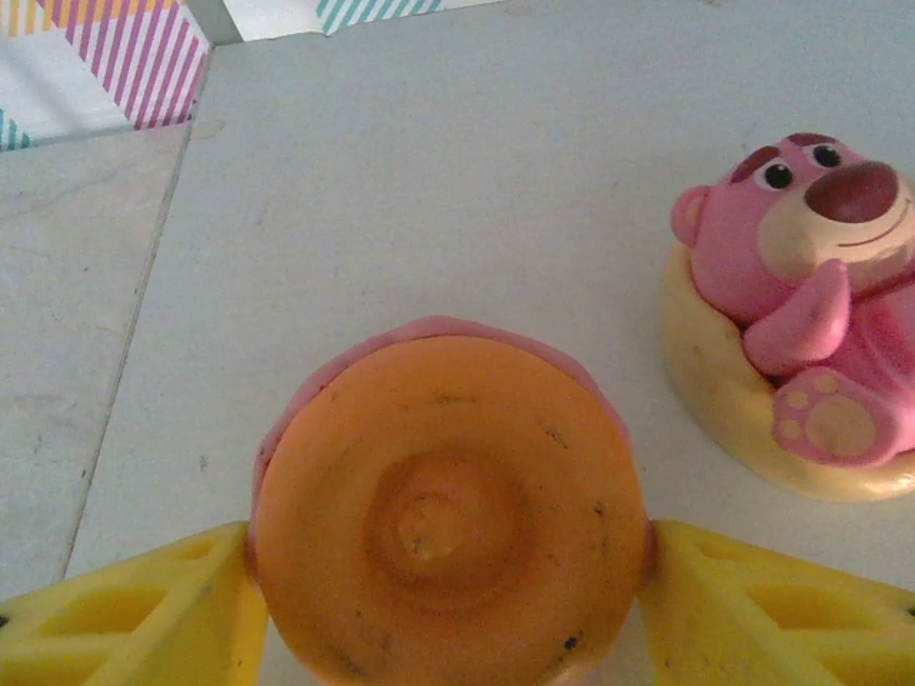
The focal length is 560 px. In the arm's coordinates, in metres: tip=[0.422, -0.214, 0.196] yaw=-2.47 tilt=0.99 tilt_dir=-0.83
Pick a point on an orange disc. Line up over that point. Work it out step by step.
Orange disc: at (448, 536)
Going straight down, the gripper lands at: (454, 557)
Error right in the picture ≈ 0.001 m
Error up in the picture ≈ -0.001 m
Picture right, in the arm's axes = (cos(yaw), sin(yaw)) = (cos(-2.47), sin(-2.47)) = (-0.783, -0.622)
Picture up, in the arm's axes = (-sin(yaw), cos(yaw)) = (0.622, -0.783)
Move = error right × picture right + error up × picture up = 0.001 × (-0.783, -0.622) + (-0.001) × (0.622, -0.783) = (-0.001, 0.000) m
Goal = tip + move = (0.422, -0.214) + (-0.001, 0.000) = (0.421, -0.214) m
Length of the move = √((-0.001)² + 0.000²) = 0.001 m
Lined up already (within 0.02 m)? 0.001 < 0.02, so yes
